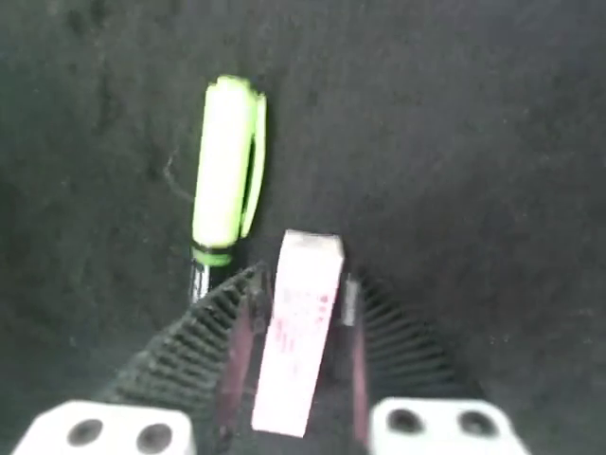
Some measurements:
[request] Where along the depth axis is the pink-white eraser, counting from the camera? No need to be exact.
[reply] About 0.12 m.
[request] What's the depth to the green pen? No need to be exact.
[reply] The green pen sits about 0.11 m away.
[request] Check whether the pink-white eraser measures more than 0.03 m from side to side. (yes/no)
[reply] No
